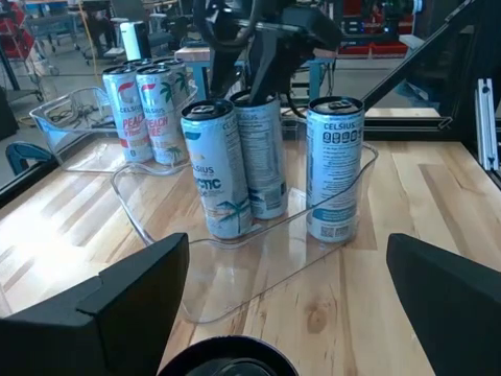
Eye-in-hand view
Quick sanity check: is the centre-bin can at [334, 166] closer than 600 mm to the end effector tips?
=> yes
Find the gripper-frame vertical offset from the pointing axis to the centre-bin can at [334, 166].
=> down: 39 mm
